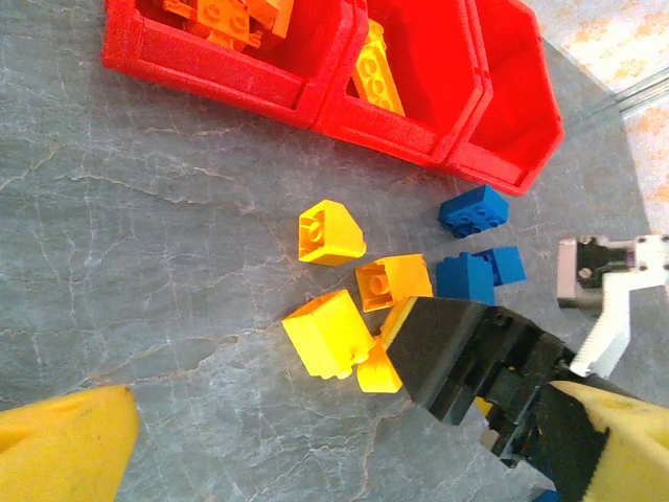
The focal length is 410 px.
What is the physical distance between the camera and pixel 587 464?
2.97 inches

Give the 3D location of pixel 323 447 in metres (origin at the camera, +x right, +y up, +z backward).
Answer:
(-0.004, -0.116, -0.243)

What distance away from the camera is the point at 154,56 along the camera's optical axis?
20.6 centimetres

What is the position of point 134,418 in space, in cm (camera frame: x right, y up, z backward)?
(-4.6, -3.9, -9.6)

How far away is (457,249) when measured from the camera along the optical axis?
365 millimetres

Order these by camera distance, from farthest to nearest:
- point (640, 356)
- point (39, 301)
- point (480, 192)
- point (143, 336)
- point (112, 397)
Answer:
point (640, 356)
point (480, 192)
point (143, 336)
point (39, 301)
point (112, 397)

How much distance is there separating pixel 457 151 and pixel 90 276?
0.27 m

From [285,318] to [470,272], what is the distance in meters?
0.15

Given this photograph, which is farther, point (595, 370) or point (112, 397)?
point (595, 370)

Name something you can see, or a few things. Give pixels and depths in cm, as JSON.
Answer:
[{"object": "yellow brick", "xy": [374, 71], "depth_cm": 32.3}]

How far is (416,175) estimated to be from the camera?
35.9cm

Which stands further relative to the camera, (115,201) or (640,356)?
(640,356)

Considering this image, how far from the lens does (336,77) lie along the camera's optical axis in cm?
24.5

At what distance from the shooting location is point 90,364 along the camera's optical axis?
187 millimetres

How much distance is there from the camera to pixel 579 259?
21.4 cm

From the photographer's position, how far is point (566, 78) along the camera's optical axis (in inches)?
25.11

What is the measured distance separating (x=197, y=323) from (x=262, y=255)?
5.7 cm

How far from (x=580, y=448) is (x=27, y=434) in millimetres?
100
